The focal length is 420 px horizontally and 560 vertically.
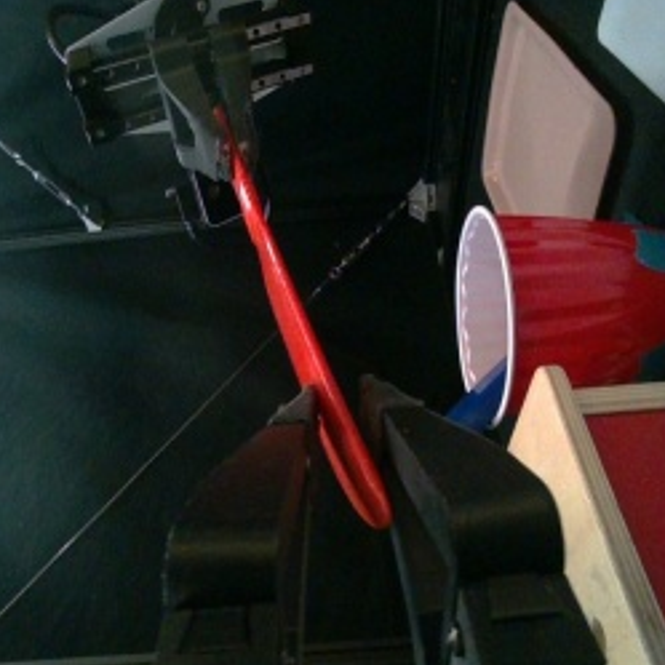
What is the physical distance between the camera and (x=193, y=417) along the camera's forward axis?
0.646 metres

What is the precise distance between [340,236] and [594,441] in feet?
2.367

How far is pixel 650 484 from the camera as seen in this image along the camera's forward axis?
15.8cm

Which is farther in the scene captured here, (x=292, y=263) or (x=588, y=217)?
(x=292, y=263)

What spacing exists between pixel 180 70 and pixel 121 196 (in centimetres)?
73.2

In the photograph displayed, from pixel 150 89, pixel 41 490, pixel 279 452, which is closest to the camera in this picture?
pixel 279 452

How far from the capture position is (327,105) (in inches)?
30.82

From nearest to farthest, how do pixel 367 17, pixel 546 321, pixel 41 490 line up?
1. pixel 546 321
2. pixel 41 490
3. pixel 367 17

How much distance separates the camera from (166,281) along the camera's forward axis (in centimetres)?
81.4

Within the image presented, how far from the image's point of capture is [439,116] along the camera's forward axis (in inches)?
29.98

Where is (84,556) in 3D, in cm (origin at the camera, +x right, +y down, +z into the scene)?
(-33.1, 22.4, 54.1)

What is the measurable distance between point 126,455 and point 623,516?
63.3 centimetres

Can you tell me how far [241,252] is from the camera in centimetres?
84.4

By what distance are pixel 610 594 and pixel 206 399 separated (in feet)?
1.974

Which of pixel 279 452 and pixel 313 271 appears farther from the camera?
pixel 313 271

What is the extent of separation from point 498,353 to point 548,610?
24.5 cm

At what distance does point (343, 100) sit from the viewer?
77.8cm

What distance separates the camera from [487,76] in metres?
0.524

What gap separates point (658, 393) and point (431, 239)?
2.214ft

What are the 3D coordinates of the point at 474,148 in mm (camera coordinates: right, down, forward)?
(198, -193, 584)

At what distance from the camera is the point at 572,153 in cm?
34.6

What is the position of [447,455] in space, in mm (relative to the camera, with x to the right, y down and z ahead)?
(25, 20, 89)

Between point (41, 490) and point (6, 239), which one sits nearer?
point (41, 490)
